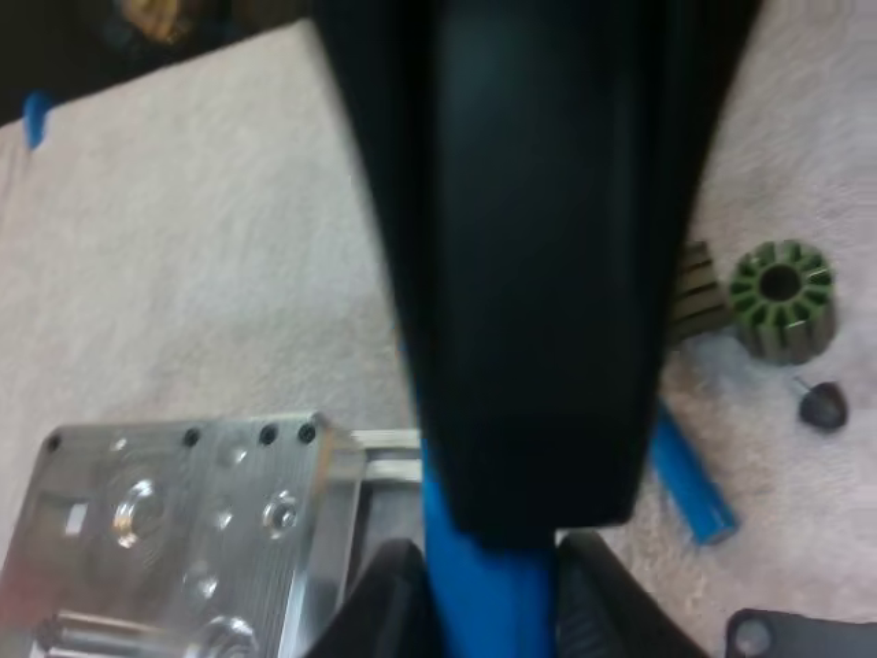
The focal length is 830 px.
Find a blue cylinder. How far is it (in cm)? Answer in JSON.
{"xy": [480, 603], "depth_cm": 9.2}
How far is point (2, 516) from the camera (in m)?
0.529
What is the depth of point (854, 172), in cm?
38.5
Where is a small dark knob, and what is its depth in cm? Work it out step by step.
Location: (822, 400)
Edges: (821, 383), (821, 431)
Span in pixels = 431 − 383 = 48 px
Actual span ≈ 1.9 cm
Depth = focal length × actual span / span in pixels = 830 × 1.9 / 48 = 32.9 cm
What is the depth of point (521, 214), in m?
0.079
